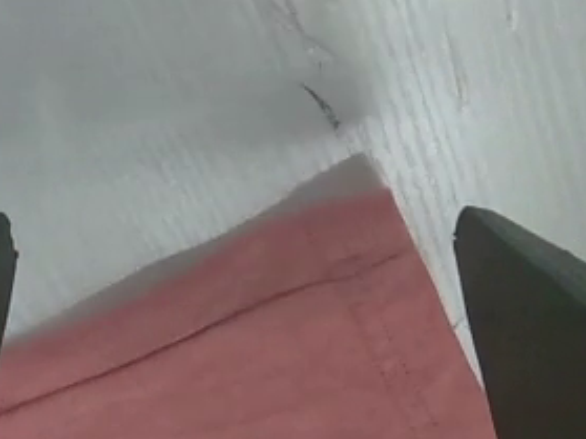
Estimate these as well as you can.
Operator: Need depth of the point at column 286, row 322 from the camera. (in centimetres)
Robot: I'd say 19.7 centimetres.
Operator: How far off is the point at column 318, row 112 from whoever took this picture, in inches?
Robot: Maybe 6.8 inches.
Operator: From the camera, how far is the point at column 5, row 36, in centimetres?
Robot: Roughly 15.4 centimetres.
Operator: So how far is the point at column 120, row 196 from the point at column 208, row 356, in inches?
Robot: That's roughly 1.9 inches.
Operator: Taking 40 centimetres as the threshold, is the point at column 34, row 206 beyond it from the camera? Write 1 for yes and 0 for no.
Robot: 0
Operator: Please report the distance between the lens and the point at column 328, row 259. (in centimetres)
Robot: 19.0 centimetres or so.
